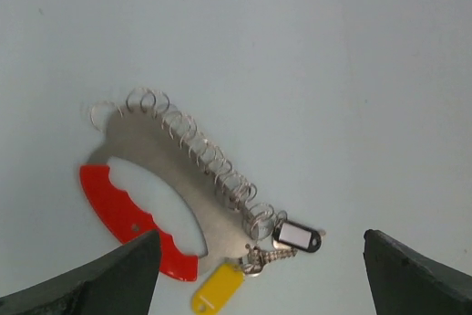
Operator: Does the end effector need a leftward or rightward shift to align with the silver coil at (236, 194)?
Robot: Left, no doubt.
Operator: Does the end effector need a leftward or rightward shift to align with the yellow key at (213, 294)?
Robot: Left, no doubt.
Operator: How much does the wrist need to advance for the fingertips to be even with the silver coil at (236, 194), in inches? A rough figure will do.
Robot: The silver coil at (236, 194) is 4 inches ahead.
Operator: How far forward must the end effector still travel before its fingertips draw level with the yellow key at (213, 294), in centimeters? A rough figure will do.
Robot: 3 centimeters along the approach axis.
